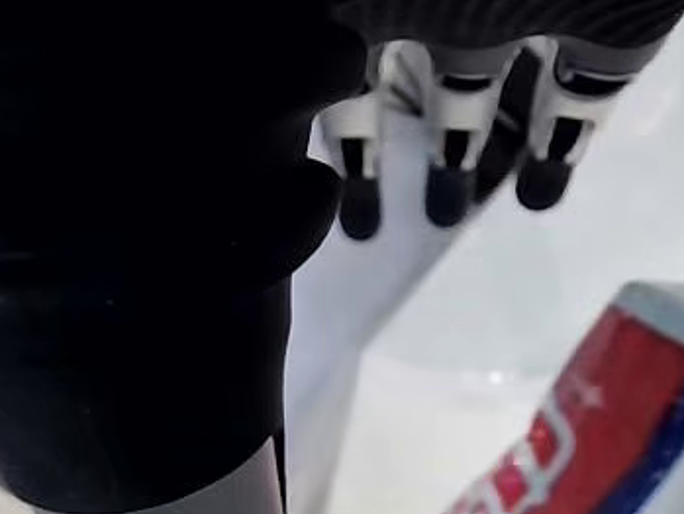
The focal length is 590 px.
the spot at 512,28 camera depth: 3.3in
depth reading for the spot at 253,503: 2.7in
the spot at 259,465 depth (from camera): 2.7in
the spot at 406,401 observed depth: 15.3in
the spot at 441,379 depth: 15.6in
